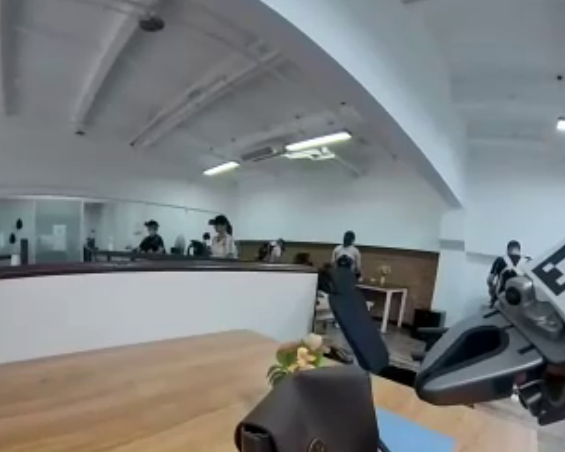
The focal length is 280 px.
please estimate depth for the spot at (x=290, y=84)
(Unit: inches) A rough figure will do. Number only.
162

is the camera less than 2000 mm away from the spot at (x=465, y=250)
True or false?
False

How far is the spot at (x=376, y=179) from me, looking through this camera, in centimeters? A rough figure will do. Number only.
513

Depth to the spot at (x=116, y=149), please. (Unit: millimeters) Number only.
5872

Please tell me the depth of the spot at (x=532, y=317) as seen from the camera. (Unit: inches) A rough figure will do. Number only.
7

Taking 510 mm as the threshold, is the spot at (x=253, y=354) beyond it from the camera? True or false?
True

